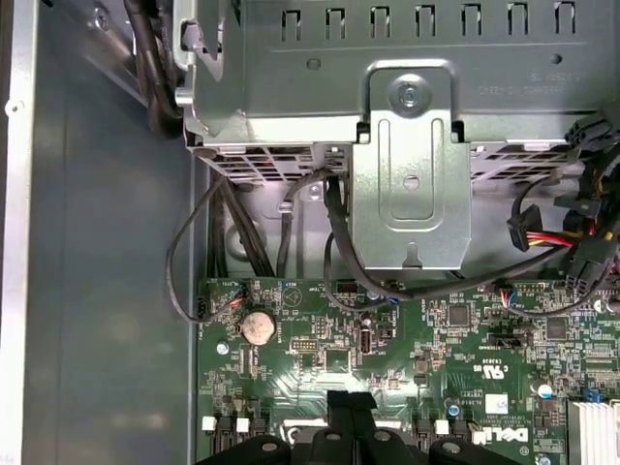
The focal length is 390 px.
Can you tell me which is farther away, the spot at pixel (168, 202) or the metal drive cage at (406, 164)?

The spot at pixel (168, 202).

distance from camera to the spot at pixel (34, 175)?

4.3 inches.

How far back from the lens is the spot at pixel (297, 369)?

9.4 inches.

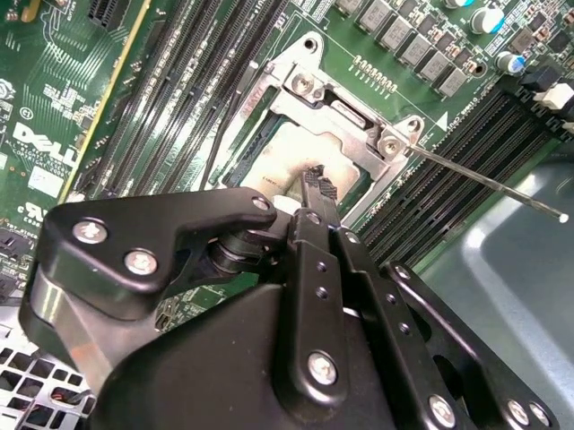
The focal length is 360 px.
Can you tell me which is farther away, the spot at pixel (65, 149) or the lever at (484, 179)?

The spot at pixel (65, 149).

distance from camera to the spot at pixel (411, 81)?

5.7 inches.

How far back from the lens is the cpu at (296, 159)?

6.0 inches.

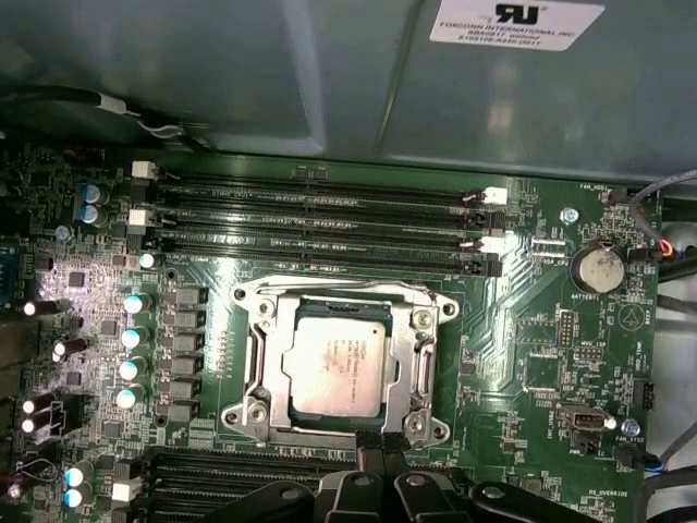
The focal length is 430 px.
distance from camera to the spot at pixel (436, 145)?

6.6 inches.

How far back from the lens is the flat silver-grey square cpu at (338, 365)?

7.3 inches.

